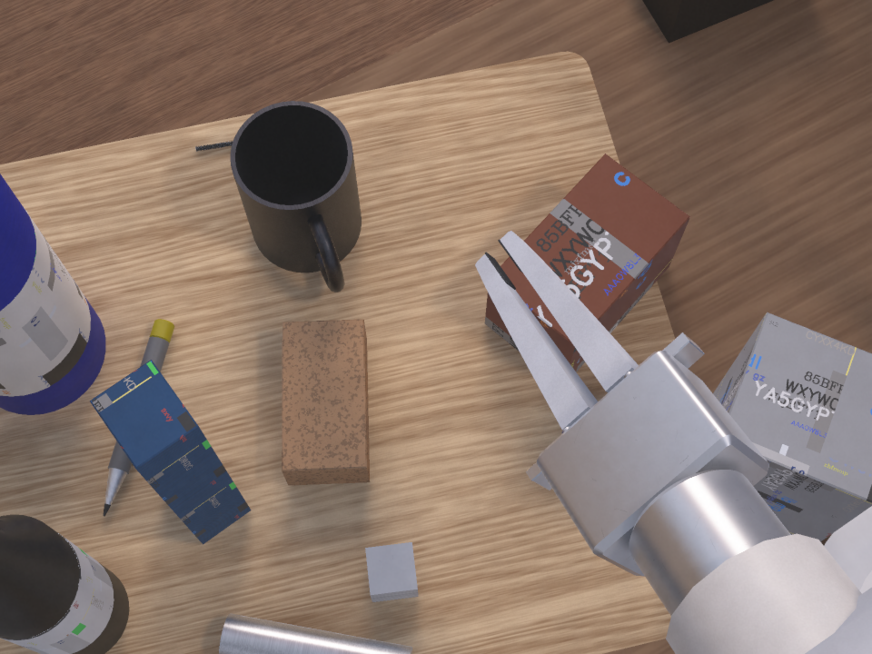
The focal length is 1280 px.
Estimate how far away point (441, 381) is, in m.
0.826
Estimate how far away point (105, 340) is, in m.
0.835
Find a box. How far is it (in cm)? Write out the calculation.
Pixel: (325, 402)
Edge pixels: (322, 320), (326, 483)
Size in pixels = √((326 - 322)² + (483 - 320)²) = 163 px
Actual size ≈ 10.1 cm
Distance from the camera = focal length · actual size / size in pixels = 1280 · 10.1 / 163 = 79.3 cm
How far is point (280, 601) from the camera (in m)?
0.776
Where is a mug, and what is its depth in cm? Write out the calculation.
Pixel: (294, 173)
Edge pixels: (243, 205), (357, 191)
Size in pixels = √((357 - 243)² + (205 - 191)²) = 115 px
Actual size ≈ 7.1 cm
Distance from the camera = focal length · actual size / size in pixels = 1280 · 7.1 / 115 = 79.0 cm
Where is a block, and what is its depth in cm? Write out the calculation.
Pixel: (391, 572)
Edge pixels: (388, 545), (394, 599)
Size in pixels = √((394 - 388)² + (599 - 545)²) = 54 px
Actual size ≈ 3.1 cm
Distance from the camera = focal length · actual size / size in pixels = 1280 · 3.1 / 54 = 73.5 cm
